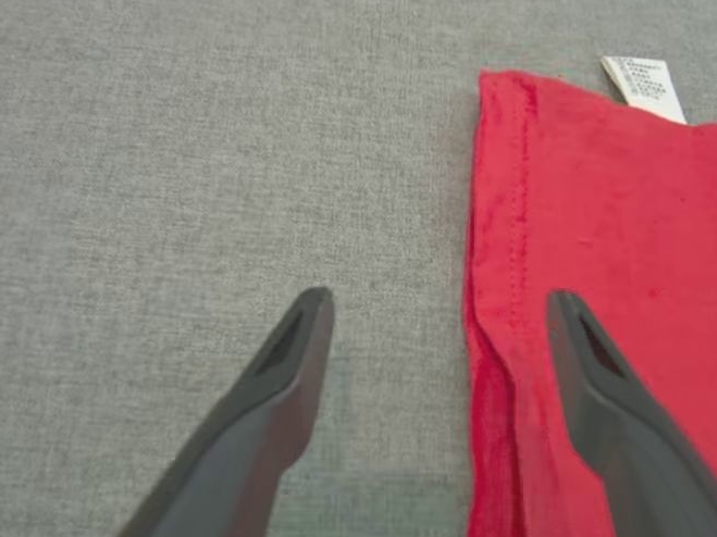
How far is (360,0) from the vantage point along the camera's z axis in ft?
0.632

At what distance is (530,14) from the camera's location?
19.4 cm

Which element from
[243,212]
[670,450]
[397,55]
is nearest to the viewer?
[670,450]

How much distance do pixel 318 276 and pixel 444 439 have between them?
0.183ft

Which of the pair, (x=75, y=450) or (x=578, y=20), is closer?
(x=75, y=450)

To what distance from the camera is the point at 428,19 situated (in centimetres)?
19.0

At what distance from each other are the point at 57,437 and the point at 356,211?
0.315ft

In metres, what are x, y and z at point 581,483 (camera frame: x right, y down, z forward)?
(0.056, 0.055, 0.127)

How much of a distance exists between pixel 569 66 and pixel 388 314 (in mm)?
115

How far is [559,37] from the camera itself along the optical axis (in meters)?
0.190

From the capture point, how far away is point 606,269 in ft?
0.498

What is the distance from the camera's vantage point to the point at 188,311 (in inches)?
5.76

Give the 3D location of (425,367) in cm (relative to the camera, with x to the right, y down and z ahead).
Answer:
(1.8, 2.7, 14.1)

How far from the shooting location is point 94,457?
0.437 ft

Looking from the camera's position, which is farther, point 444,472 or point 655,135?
point 655,135

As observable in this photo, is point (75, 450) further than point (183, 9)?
No

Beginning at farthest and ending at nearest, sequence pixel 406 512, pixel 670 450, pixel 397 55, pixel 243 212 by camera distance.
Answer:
pixel 397 55 > pixel 243 212 > pixel 406 512 > pixel 670 450

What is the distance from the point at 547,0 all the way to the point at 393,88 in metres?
0.079

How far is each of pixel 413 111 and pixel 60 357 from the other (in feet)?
0.405

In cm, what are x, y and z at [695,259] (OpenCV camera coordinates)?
(10.4, -0.3, 15.2)

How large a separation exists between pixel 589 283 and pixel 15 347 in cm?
15.6

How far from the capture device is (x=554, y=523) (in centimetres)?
12.5

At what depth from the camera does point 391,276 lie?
5.94 inches
